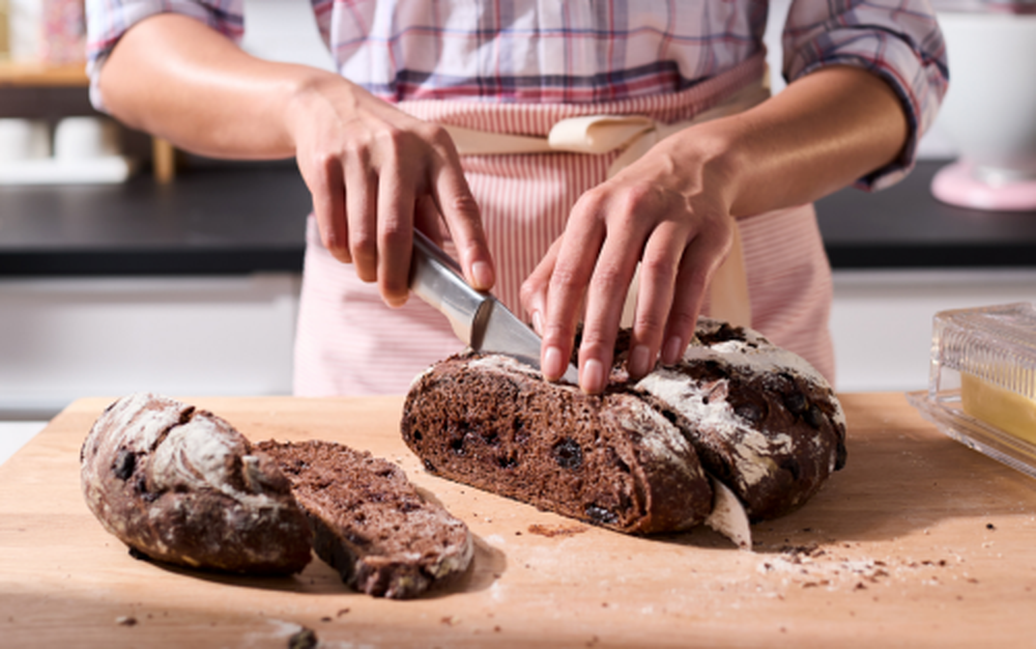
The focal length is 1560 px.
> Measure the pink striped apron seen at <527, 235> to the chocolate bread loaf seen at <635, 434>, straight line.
19.5 cm.
